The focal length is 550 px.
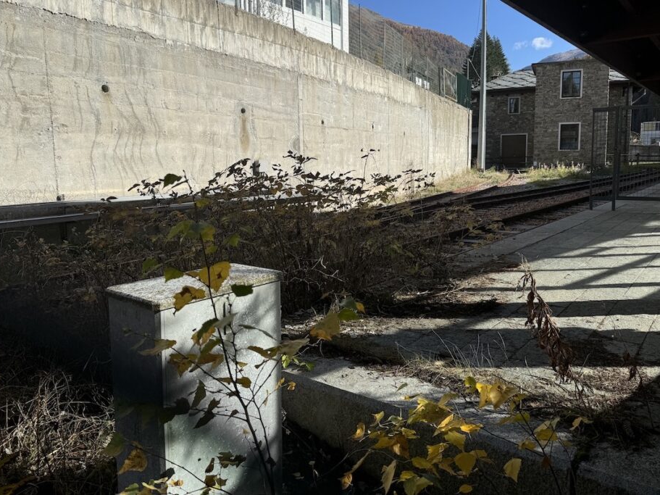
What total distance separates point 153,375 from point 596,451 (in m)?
1.71

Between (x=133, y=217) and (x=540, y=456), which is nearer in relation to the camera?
(x=540, y=456)

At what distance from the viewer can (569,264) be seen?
6.14 m

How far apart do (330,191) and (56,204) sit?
200 inches

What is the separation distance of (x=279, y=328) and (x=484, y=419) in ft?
3.27

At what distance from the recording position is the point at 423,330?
3.86m

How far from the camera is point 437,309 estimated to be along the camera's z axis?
4.42m

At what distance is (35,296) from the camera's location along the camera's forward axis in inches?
157

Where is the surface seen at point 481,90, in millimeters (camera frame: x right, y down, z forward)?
(8521, -8844, 30900)

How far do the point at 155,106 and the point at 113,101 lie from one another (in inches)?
40.7

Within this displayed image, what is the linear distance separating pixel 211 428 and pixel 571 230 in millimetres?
8103

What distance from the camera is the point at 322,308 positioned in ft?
14.5

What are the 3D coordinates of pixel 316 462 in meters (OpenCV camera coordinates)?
(-0.07, 1.11, 2.85)

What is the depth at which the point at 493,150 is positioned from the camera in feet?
151

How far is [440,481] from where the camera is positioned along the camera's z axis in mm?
2464

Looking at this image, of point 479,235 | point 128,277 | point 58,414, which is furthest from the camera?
point 479,235

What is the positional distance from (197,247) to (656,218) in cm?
938

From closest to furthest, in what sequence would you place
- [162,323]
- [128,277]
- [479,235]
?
1. [162,323]
2. [128,277]
3. [479,235]

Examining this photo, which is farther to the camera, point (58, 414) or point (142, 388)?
point (58, 414)

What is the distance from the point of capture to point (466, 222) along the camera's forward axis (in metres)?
5.69

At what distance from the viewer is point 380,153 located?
69.7ft

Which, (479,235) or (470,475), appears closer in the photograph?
(470,475)

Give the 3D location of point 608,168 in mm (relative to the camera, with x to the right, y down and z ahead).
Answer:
(13142, -3720, 25769)
